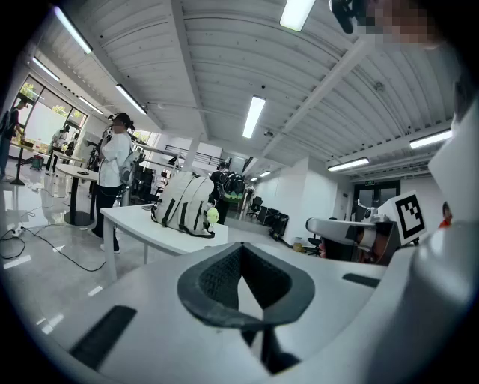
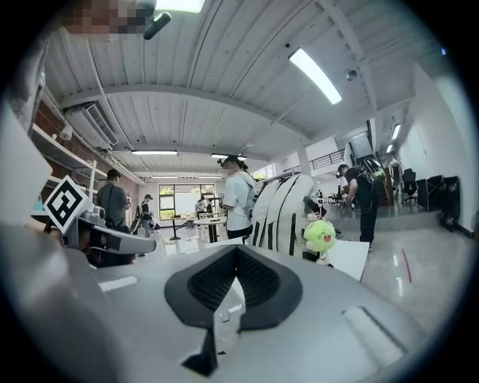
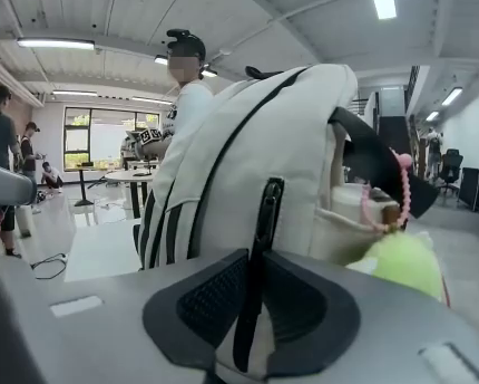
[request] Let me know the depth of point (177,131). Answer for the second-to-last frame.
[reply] 2.39 m
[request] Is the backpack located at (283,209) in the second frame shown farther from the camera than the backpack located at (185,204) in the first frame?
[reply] no
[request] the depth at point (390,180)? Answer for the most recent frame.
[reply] 0.09 m
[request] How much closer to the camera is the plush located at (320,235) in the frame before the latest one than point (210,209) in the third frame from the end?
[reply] 0.43 m
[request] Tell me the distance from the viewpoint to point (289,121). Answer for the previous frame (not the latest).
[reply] 2.50 m
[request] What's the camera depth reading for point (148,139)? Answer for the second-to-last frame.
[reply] 2.36 m
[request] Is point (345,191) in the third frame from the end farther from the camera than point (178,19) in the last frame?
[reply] yes
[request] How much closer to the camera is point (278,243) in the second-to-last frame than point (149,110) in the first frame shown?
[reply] 2.05 m
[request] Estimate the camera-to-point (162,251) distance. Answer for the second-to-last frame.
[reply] 2.21 m
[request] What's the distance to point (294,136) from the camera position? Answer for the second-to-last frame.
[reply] 3.11 m
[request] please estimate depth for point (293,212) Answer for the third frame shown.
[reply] 0.10 m
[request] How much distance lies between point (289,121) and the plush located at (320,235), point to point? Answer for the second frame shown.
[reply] 3.11 m
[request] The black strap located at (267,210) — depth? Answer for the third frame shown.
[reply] 0.11 m
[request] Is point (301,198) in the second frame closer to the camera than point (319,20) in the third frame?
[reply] yes
